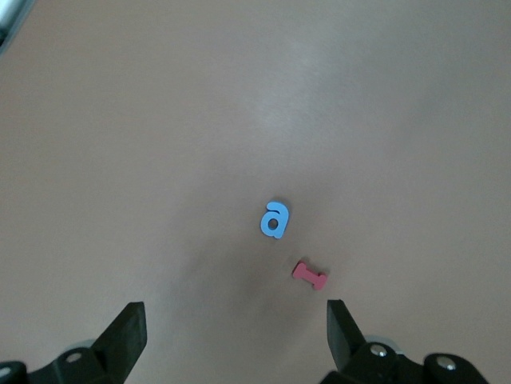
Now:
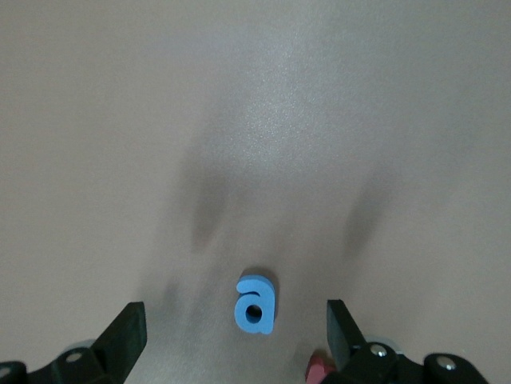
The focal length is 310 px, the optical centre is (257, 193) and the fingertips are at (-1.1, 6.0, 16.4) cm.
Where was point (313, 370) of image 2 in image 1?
[299, 266]
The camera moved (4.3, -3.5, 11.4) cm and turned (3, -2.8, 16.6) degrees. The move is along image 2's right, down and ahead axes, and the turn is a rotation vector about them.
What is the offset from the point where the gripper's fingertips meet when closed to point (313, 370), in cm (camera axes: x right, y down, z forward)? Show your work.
Same point in image 1: (299, 266)
Lens distortion: small
Without the rotation = (299, 266) rotated by (-3, 2.8, -16.6) degrees = (337, 266)
Disparity in y = 266 - 370 = -104 px
Pixels from centre = 266 - 193 = 73 px
Depth = (focal length * move down - pixels from centre * move ahead) / disparity = (310 * (-3.5) - 73 * 11.4) / (-104) = (-1085 - 832.2) / (-104) = -1917.2 / (-104) = 18.4 cm
Right of the camera = (x - centre x) * depth / focal length = (313 - 257) * 18.4 / 310 = 3.3 cm
Down from the camera = (y - centre y) * depth / focal length = (370 - 193) * 18.4 / 310 = 10.5 cm
From the fingertips = (right, down, depth) - fingertips = (3.3, 10.5, 18.4) - (-1.1, 6.0, 16.4) = (4.4, 4.5, 2.0) cm
Is that point where the fingertips would close? no
